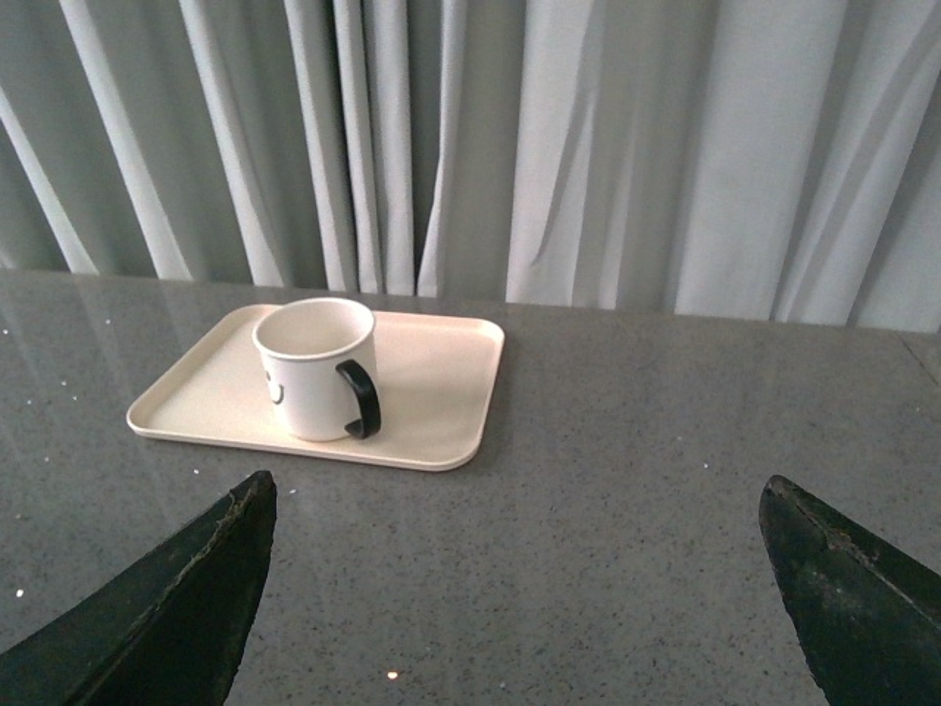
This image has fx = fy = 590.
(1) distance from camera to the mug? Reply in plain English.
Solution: 505mm.
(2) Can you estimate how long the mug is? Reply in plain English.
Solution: Roughly 122mm.
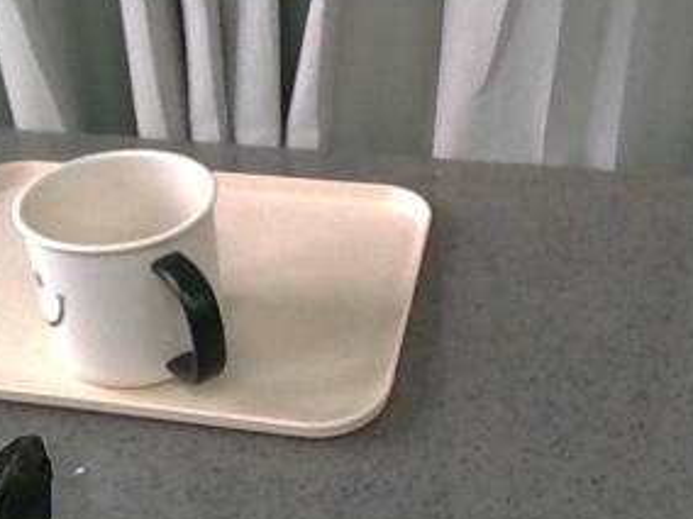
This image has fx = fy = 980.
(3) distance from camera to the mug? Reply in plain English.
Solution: 425mm.
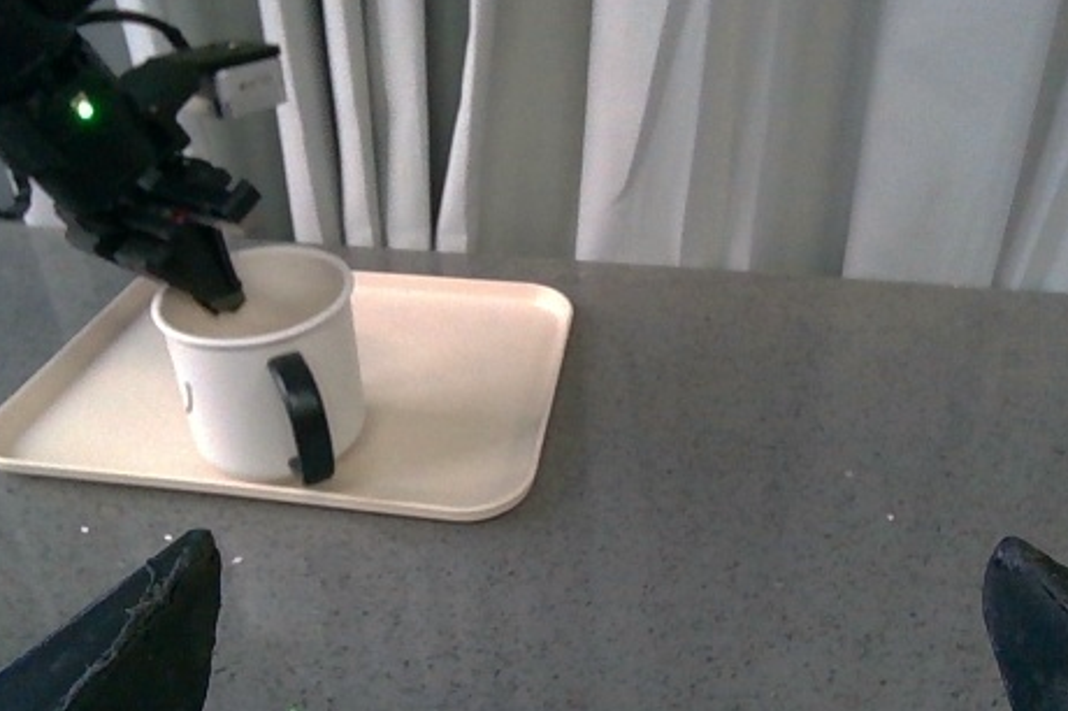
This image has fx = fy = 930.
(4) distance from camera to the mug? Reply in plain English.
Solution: 423mm.
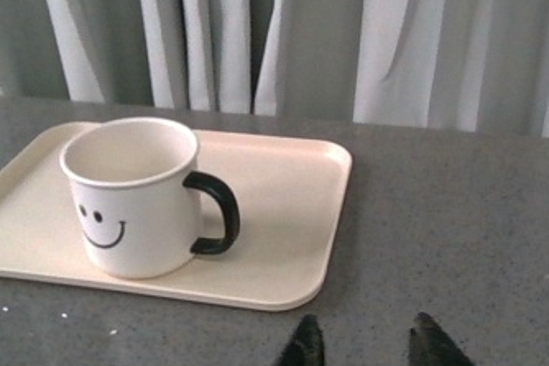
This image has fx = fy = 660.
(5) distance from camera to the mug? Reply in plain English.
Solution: 504mm.
